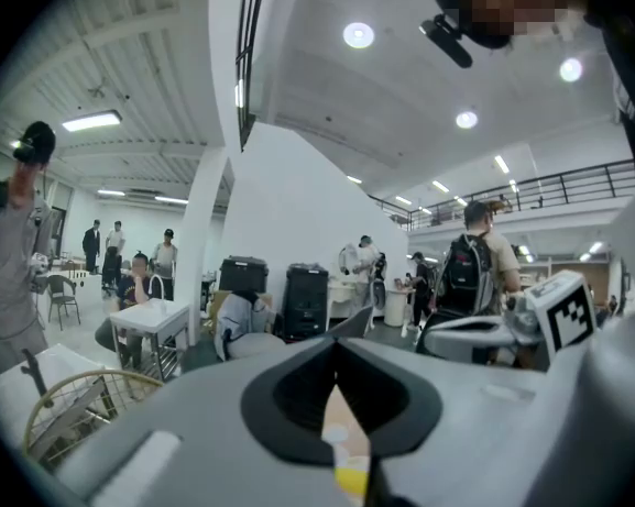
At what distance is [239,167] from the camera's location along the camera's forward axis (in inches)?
99.54

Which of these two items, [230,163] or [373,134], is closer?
[230,163]

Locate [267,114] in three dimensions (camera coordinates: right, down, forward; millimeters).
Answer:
(-1434, -3847, 3793)

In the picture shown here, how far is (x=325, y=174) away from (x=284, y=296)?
240.2 cm

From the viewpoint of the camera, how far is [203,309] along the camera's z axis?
8.550ft

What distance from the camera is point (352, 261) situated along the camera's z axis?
3185 mm

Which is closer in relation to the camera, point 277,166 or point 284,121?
point 277,166

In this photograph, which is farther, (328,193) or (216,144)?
(328,193)

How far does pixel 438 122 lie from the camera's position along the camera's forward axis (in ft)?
11.977

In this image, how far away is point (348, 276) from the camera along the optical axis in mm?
3103

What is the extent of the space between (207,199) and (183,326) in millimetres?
1339

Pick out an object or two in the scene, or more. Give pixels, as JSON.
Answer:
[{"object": "corn cob", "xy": [350, 481]}]

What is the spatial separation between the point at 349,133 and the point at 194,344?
709.8 centimetres

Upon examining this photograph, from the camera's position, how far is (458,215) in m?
4.561

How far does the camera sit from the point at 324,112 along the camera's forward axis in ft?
15.109

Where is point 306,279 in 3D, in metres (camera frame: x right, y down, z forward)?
(-0.142, 0.336, 2.093)

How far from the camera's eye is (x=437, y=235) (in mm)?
4549

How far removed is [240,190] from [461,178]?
860.2 centimetres
